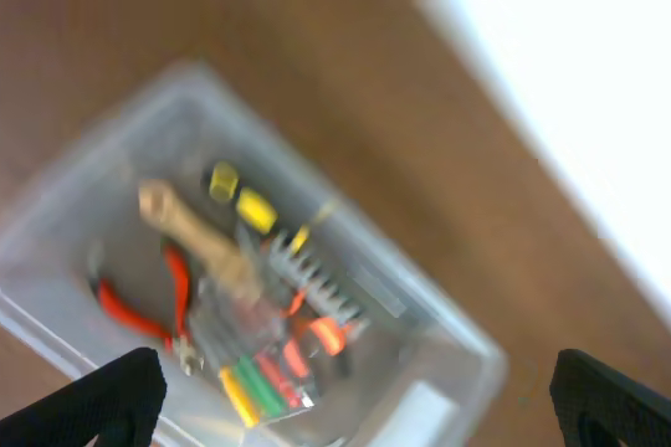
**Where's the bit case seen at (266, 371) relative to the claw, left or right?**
Left.

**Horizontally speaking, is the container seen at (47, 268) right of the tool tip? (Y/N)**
N.

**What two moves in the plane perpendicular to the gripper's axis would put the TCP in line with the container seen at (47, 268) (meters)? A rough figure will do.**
0.24 m to the left / 0.09 m down.

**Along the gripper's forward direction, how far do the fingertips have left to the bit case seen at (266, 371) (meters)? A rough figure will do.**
Approximately 0.19 m.

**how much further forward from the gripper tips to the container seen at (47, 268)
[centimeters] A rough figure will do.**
Approximately 20 cm.

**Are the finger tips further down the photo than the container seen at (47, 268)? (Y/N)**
Y.

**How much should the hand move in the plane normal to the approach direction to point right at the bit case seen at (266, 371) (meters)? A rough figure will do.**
0.08 m to the left / 0.19 m down.

